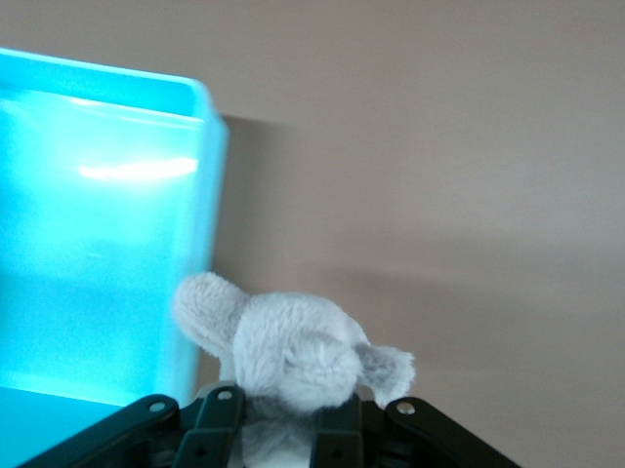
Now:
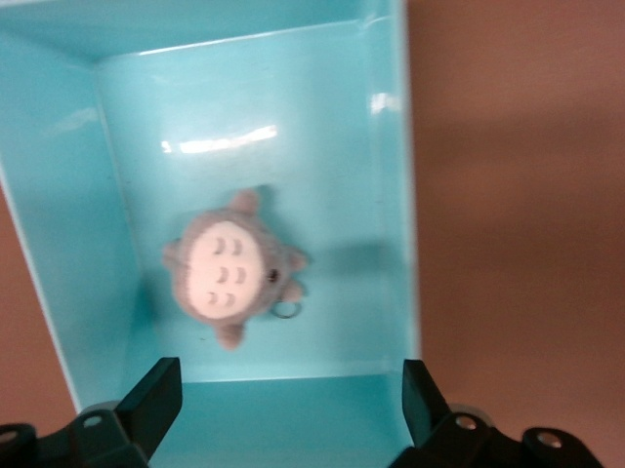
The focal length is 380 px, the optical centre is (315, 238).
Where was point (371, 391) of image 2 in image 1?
hidden
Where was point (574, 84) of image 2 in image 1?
[357, 213]
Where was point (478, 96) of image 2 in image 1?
[287, 201]
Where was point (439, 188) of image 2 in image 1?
[246, 264]
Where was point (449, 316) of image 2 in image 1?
hidden
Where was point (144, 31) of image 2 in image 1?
[32, 79]
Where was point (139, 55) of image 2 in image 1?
[32, 92]
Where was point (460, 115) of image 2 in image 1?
[272, 212]
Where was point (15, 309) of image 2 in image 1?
out of view
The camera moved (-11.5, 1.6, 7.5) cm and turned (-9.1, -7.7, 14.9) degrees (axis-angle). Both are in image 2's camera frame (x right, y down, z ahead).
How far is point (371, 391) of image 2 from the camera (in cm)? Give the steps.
Match in image 1: hidden, so can't triangulate
Estimated depth: about 33.2 cm
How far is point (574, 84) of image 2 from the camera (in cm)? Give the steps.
Match in image 1: (357, 213)
Lens distortion: small
With the camera's turn undone = (357, 213) rotated by (9.1, 7.7, -14.9) degrees = (395, 133)
Disparity in x = 395 - 574 = -179 px
Pixels from centre = 395 - 315 = 80 px
Depth = (focal length * move right - pixels from centre * move ahead) / disparity = (380 * (-11.5) - 80 * 7.5) / (-179) = (-4370 - 600) / (-179) = -4970 / (-179) = 27.8 cm
